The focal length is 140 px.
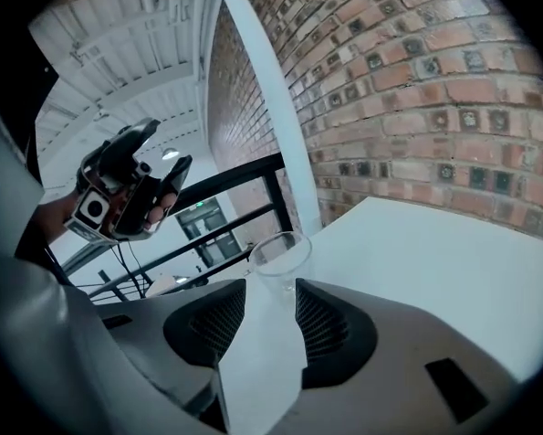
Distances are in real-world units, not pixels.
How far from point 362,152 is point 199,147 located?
5585mm

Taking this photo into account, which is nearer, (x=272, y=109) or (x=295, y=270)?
(x=295, y=270)

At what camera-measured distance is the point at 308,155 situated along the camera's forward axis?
62.2 cm

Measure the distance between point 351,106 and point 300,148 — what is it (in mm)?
222

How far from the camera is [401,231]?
0.793 ft

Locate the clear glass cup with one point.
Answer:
(279, 252)

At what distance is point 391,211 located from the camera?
0.32 meters

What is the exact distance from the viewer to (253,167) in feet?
2.01

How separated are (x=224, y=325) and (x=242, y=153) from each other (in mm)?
1724

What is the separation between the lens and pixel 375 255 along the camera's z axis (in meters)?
0.22

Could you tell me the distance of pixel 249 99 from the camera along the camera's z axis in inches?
32.07

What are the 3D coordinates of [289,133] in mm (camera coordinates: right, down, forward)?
(63, -289, 428)

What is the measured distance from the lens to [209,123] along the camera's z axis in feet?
9.15

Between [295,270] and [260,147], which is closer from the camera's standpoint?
[295,270]

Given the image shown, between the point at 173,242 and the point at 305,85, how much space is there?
5.63m

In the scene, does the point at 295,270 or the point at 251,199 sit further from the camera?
the point at 251,199

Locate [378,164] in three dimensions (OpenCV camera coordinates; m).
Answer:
(0.336, -0.166, 0.351)

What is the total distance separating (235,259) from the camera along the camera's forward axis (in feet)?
2.28
